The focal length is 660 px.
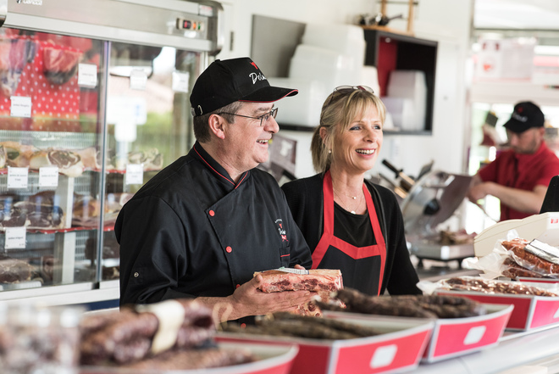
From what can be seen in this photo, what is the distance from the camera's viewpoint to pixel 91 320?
101 centimetres

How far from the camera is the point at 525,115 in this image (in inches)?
200

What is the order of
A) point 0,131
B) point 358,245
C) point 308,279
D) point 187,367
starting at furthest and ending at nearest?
point 0,131 → point 358,245 → point 308,279 → point 187,367

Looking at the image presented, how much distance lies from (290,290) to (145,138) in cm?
252

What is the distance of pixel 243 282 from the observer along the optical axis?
216 centimetres

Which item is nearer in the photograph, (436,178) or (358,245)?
(358,245)

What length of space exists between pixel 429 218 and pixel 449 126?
5.98 feet

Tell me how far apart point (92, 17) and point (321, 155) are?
1.57 m

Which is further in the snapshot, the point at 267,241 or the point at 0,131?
the point at 0,131

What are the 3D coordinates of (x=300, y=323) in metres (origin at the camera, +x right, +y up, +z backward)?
(0.04, -0.26, -1.28)

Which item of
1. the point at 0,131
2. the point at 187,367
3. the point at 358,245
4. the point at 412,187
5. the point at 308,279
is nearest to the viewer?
the point at 187,367

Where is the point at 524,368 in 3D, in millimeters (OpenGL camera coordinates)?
(588, -435, -1581)

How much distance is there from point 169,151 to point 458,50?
3.37 meters

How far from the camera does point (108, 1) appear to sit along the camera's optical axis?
364 centimetres

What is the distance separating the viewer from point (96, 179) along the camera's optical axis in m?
3.98

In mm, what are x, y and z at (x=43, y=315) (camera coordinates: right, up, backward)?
(-306, -167, -855)

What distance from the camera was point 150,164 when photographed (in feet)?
14.0

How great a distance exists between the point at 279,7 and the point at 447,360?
3.85 meters

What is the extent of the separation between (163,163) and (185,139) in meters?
0.22

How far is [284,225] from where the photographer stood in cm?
239

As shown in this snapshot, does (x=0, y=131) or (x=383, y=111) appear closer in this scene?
(x=383, y=111)

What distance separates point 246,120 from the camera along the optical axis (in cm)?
228

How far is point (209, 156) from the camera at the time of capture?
7.41 feet
